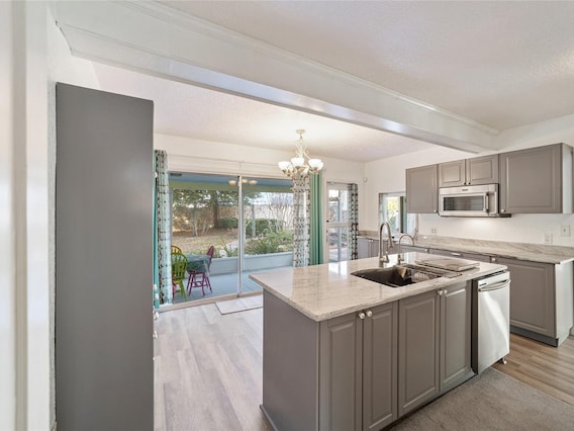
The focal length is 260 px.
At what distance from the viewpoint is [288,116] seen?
10.2 ft

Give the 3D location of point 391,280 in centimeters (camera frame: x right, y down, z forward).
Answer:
(102, 63, 248)

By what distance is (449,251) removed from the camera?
3.63 metres

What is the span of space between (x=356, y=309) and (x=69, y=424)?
1460 mm

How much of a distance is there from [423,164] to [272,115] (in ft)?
10.3

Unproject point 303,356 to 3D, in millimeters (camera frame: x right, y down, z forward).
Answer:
(100, 822, 1507)

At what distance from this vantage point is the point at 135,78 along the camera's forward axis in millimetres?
2323

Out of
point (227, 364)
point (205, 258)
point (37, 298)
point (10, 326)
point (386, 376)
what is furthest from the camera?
point (205, 258)

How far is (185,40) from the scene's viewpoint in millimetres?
1600

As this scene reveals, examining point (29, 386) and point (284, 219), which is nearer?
point (29, 386)

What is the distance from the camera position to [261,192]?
500 centimetres

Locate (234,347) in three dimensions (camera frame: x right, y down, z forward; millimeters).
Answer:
(-575, 1474, 2915)

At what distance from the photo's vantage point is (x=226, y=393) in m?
2.20

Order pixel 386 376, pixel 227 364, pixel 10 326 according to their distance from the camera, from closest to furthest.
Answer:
pixel 10 326
pixel 386 376
pixel 227 364

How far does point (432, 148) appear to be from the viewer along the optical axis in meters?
4.52

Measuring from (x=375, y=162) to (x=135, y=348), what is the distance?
17.7 feet

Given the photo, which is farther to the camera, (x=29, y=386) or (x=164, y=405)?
(x=164, y=405)

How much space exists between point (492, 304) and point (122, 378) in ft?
9.30

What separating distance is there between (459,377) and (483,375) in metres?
0.39

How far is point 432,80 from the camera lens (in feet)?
7.32

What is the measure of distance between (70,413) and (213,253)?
3.64 m

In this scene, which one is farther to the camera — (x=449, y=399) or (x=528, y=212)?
(x=528, y=212)

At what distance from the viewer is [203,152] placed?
421cm
